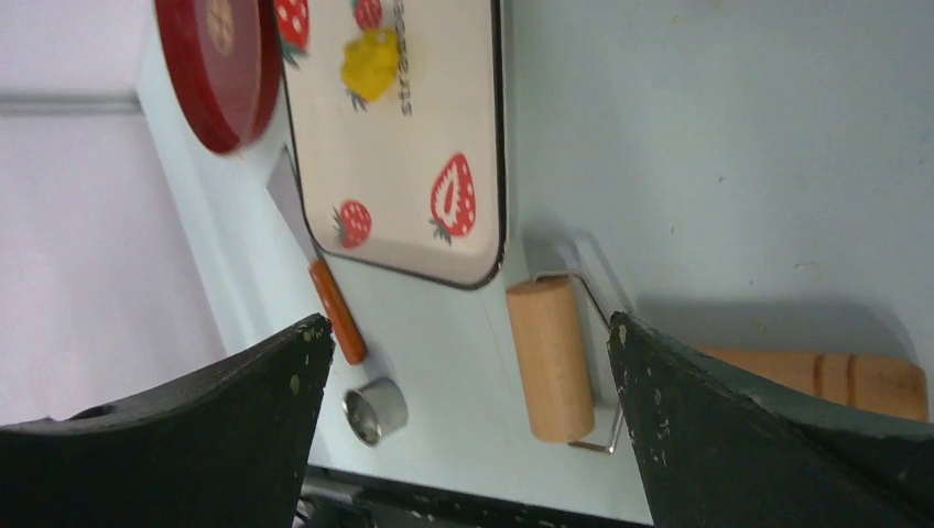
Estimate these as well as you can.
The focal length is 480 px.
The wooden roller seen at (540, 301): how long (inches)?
Maybe 3.8 in.
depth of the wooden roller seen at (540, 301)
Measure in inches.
Depth: 10.4 in.
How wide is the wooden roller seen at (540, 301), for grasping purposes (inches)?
Roughly 1.5 in.
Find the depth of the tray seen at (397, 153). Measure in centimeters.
About 37.2 cm from the camera.
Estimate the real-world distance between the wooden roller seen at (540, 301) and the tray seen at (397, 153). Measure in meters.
roughly 0.181 m
